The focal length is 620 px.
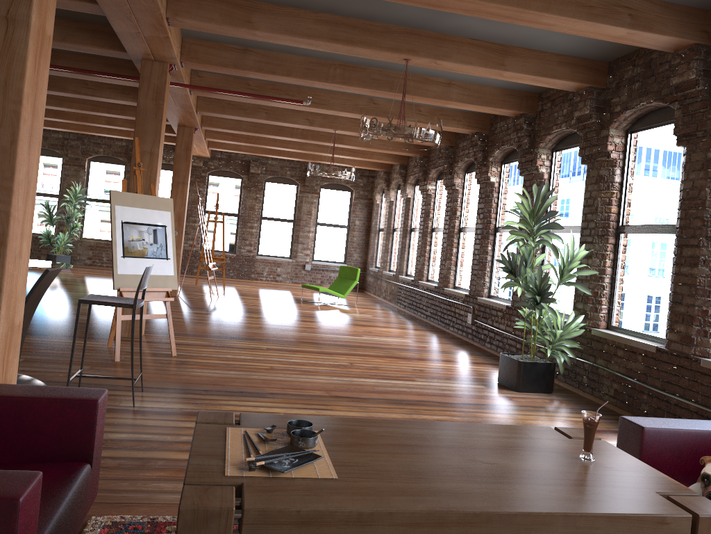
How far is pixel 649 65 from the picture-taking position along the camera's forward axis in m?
5.63

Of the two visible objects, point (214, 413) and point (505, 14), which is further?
point (505, 14)

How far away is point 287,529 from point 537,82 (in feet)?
18.3

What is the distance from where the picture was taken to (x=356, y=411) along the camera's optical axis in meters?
4.78

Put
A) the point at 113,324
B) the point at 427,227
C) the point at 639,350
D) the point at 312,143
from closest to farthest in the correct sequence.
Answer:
the point at 639,350 < the point at 113,324 < the point at 427,227 < the point at 312,143

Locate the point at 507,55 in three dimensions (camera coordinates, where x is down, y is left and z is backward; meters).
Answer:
(-1.80, -1.49, -6.06)

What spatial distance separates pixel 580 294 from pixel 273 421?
4.77m

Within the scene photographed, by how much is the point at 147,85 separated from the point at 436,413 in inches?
184

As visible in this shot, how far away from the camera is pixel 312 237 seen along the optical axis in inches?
651

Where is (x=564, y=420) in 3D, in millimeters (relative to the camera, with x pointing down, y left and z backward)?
(1519, -1752, -5147)

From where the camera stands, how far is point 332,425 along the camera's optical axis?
2.50 metres

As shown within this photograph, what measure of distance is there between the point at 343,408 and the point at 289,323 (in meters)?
4.45

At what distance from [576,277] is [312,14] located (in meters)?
3.79

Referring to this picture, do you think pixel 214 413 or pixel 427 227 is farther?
pixel 427 227

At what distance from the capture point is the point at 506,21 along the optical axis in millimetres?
4766

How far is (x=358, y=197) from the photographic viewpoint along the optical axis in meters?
16.7

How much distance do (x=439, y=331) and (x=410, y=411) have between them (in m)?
5.22

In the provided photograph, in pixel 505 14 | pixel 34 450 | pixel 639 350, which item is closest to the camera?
pixel 34 450

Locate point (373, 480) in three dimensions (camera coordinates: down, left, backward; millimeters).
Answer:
(772, -57, -1968)

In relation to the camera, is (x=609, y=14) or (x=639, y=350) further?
(x=639, y=350)

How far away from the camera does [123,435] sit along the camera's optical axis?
12.2 ft

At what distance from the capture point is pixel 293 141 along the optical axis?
13.0 m

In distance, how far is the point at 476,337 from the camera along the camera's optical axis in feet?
29.4
